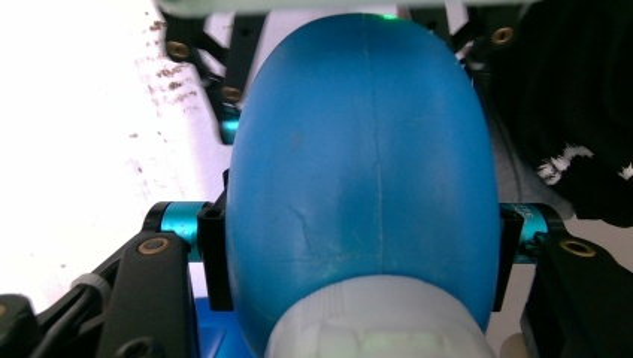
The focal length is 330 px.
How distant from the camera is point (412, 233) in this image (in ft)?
0.209

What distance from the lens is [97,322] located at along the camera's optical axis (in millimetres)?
63

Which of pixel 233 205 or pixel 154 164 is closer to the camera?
pixel 233 205

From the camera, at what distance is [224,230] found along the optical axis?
0.085 m

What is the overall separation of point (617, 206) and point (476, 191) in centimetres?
41.5

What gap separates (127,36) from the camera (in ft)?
0.843

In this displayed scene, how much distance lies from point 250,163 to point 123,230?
0.315 m

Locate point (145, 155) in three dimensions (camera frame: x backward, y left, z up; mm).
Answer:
(-293, 156, 21)

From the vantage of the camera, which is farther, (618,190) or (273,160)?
(618,190)

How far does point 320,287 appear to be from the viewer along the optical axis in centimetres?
6.2

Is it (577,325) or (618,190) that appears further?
(618,190)

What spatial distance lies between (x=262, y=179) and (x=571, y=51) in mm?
350

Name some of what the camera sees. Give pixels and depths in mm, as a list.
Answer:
- bottle [359, 149]: 65 mm

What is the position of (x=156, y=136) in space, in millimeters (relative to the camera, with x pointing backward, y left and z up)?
(-287, 143, 38)

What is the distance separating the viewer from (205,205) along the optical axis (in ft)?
0.306

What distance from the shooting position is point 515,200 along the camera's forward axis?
1.327 ft

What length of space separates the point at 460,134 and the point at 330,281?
0.134 feet

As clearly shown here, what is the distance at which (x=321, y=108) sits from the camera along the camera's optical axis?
0.222 ft
